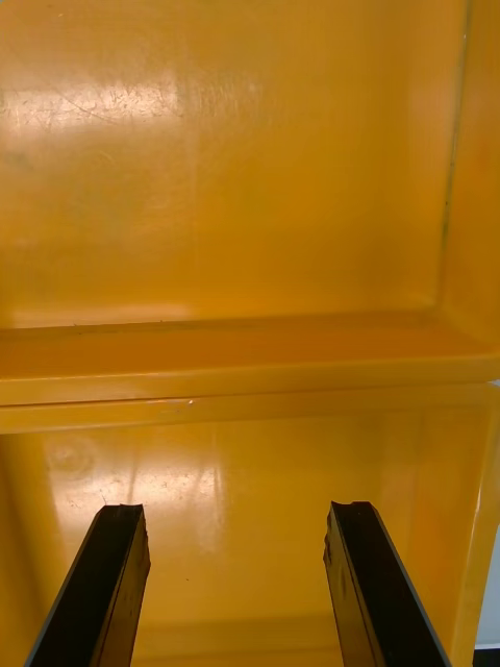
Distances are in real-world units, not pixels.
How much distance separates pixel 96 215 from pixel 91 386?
4.00 inches

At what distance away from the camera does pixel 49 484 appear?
0.957 ft

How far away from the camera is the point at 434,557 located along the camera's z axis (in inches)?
11.17

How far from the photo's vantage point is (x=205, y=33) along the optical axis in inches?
8.38

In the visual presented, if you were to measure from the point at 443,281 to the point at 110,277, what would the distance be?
0.677 ft

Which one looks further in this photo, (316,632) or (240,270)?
(316,632)

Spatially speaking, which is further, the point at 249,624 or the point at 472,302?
the point at 249,624

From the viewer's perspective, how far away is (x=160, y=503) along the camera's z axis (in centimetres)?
30.0

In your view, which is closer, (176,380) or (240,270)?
(176,380)

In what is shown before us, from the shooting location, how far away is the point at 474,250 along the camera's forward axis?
225mm

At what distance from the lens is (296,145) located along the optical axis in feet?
0.757

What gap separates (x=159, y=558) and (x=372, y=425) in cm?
19.3

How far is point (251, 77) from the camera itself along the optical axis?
220 mm

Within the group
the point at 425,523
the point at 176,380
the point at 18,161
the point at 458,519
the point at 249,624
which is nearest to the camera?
the point at 176,380

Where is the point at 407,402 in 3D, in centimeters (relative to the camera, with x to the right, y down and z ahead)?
(8.6, 4.1, 21.0)

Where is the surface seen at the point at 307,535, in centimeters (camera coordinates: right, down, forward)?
(5.2, 16.3, 31.3)

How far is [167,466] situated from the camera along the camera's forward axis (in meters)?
0.291

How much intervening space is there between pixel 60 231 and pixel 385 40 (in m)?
0.210

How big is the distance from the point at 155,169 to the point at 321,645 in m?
0.402

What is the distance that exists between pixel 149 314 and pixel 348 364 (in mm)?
126

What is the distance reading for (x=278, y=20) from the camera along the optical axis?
0.696ft

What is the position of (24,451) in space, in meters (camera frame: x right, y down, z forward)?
(-0.150, 0.090, 0.283)

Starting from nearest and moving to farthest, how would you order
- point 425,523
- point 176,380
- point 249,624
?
point 176,380 < point 425,523 < point 249,624
